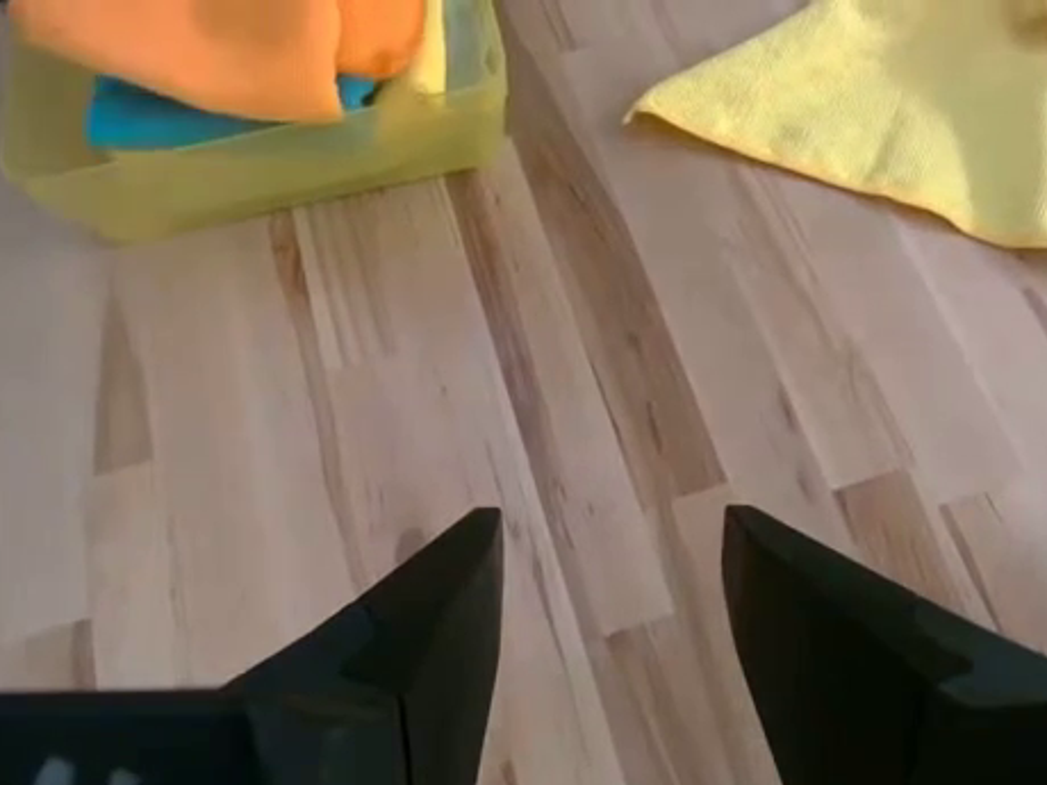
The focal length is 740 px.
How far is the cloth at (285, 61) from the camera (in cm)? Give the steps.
Physical size ≈ 15.5 cm
Opposite edges: (71, 61), (408, 61)
Apparent size = 408 - 71 = 337 px
Depth = focal length · physical size / apparent size = 740 · 15.5 / 337 = 34.0 cm
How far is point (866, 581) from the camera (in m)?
0.08
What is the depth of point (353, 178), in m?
0.41
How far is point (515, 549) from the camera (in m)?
0.35
